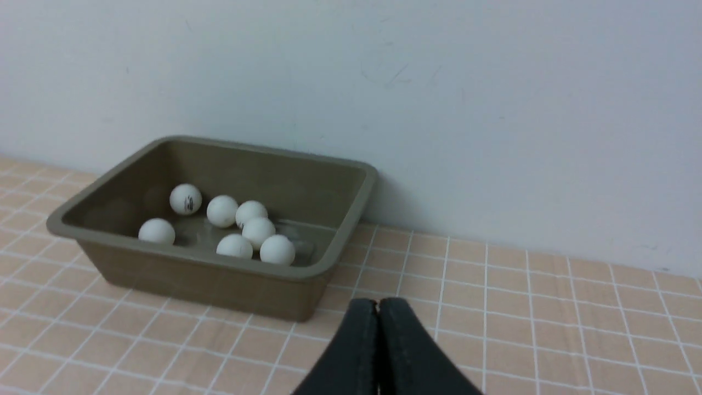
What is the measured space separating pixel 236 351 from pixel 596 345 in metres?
0.352

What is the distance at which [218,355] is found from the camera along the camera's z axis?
476mm

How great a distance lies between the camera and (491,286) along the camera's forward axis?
1.856 feet

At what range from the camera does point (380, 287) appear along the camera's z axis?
55.9cm

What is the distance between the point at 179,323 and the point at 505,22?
0.448 m

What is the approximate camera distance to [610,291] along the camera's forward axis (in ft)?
1.841

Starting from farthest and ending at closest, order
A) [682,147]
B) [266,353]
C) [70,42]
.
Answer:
[70,42] → [682,147] → [266,353]

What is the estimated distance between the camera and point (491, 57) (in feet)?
1.710

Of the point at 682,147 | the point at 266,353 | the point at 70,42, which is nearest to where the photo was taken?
the point at 266,353

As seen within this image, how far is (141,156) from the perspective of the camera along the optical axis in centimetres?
62.0

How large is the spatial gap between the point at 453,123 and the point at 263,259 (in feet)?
0.876

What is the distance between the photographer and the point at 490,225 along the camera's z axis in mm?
627

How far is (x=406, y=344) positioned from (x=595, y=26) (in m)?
0.487

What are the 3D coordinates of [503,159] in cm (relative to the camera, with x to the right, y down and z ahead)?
(16.4, -5.4, 57.7)

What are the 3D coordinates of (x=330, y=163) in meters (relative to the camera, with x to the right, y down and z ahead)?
(-0.039, -0.053, 0.615)

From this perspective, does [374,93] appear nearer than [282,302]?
No

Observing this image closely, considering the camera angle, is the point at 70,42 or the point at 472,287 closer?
the point at 472,287

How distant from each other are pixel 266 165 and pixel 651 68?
440 millimetres

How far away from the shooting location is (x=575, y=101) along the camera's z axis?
0.522 metres

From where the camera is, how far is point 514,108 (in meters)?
0.543

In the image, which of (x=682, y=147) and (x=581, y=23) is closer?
(x=581, y=23)

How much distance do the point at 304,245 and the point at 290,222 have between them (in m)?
0.053

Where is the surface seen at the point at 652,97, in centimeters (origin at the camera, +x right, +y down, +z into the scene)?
(29.1, -10.9, 50.0)
